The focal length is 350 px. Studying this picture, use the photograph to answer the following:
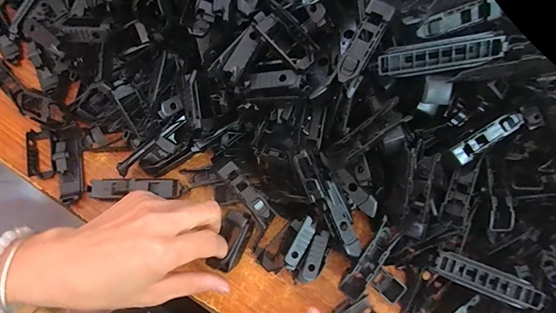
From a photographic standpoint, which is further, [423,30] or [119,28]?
[119,28]

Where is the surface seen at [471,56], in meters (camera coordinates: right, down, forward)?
(0.123, -0.063, 0.220)

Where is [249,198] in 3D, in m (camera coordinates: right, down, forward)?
(-0.023, 0.035, 0.283)

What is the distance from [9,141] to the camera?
324 millimetres

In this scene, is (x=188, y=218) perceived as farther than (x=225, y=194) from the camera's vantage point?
No

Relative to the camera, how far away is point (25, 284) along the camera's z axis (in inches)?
8.67

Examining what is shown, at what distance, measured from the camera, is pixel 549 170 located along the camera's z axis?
9.56 inches

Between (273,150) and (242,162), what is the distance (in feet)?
0.218

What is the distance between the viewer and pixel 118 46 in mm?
282

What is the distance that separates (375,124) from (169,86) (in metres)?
0.172

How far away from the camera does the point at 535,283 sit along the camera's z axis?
261 millimetres

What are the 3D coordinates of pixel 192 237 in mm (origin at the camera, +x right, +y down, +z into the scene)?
(-59, 56, 240)

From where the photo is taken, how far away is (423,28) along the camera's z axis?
0.222 meters

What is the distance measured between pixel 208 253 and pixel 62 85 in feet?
0.714

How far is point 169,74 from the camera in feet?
0.951

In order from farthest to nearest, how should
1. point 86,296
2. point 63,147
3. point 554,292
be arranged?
point 63,147 > point 554,292 > point 86,296

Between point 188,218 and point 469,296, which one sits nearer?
point 188,218

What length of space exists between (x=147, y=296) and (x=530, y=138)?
0.946 ft

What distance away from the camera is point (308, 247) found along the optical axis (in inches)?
10.85

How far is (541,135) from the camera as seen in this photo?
24.2 centimetres

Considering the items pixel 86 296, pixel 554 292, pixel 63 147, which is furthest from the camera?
pixel 63 147

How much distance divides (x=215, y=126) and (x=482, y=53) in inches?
7.77

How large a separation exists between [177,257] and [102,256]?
4.7 cm
